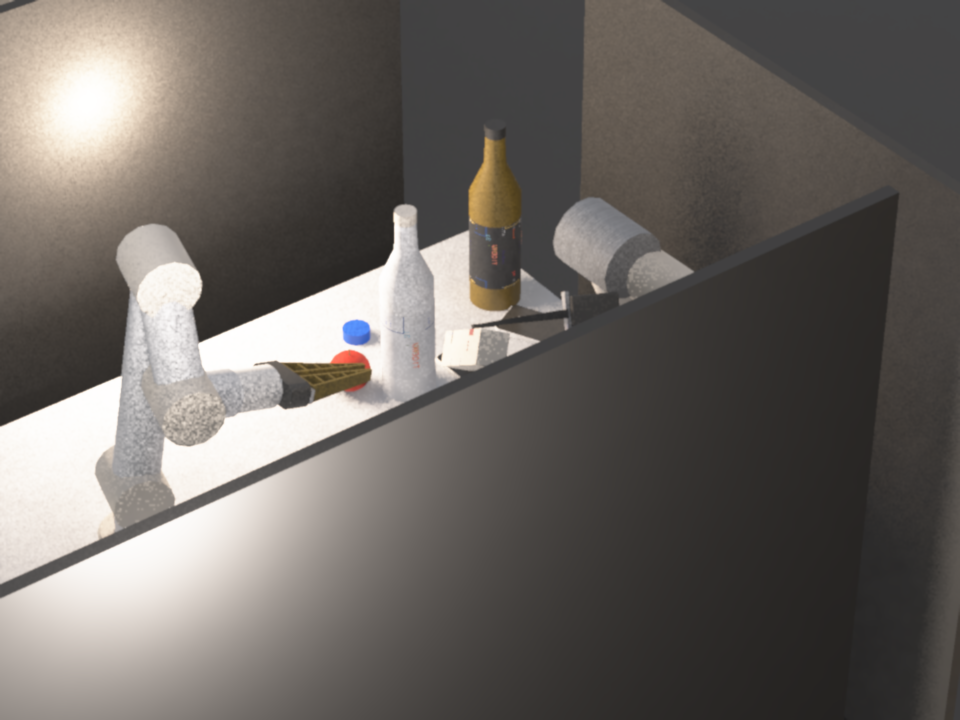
Q1. Does the cap located at column 356, row 332 or the point at column 144, row 333 sit farther from the camera?
A1. cap located at column 356, row 332

Q2. Does the point at column 251, row 533 or the bottle located at column 495, row 227 sit farther from the camera?
A2. bottle located at column 495, row 227

Q3. Does the point at column 217, row 364 or the point at column 557, row 642 sit farther from the camera?
A3. point at column 217, row 364

Q4. Could you estimate how far the box located at column 474, row 348 is from the camera in metres? A rough figure will do. Digits only.
A4. 3.6

Q5. Not the pixel distance, the real one: how far is the box located at column 474, row 348 from the bottle located at column 495, row 227 in metres? A rough figure will do. Digits only.
A5. 0.5

Q6. Estimate the distance from the camera to the point at column 155, row 511. [metres] A rough figure will do. Digits only.
A6. 3.7

